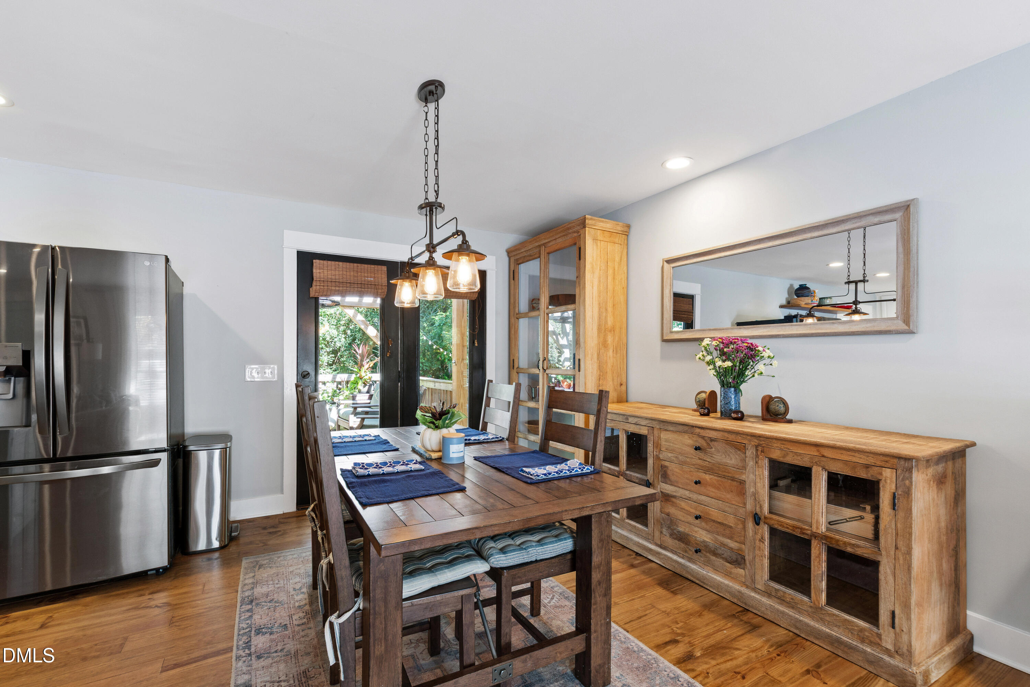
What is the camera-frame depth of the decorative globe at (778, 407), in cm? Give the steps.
Opposite edges: (761, 408), (789, 408)
True span across the line of sight ≈ 15.3 cm
Span in the image = 789 - 761 = 28 px
Focal length ≈ 430 px
Depth = focal length * true span / span in the image = 430 * 15.3 / 28 = 235.0 cm
